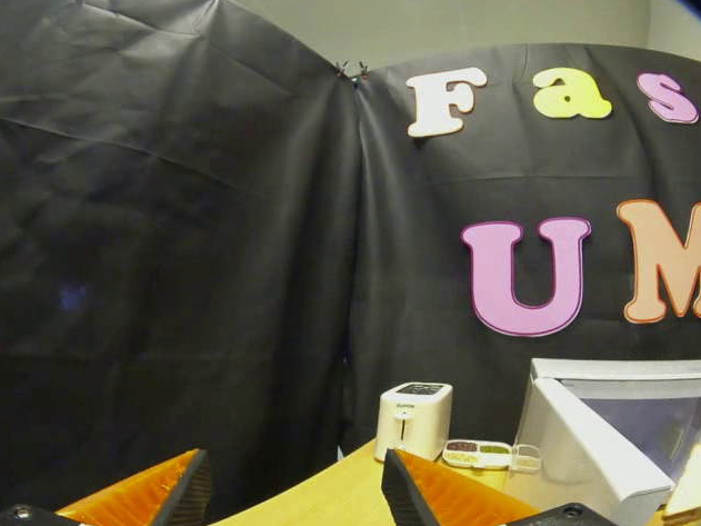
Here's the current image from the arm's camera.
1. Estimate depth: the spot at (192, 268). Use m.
about 0.55 meters
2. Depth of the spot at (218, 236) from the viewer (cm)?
about 61 centimeters
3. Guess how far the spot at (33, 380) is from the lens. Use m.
about 0.30 meters
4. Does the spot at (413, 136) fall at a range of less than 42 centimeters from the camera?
no
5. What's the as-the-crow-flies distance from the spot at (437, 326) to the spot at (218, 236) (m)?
about 0.58 meters
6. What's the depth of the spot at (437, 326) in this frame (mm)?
about 870 millimeters
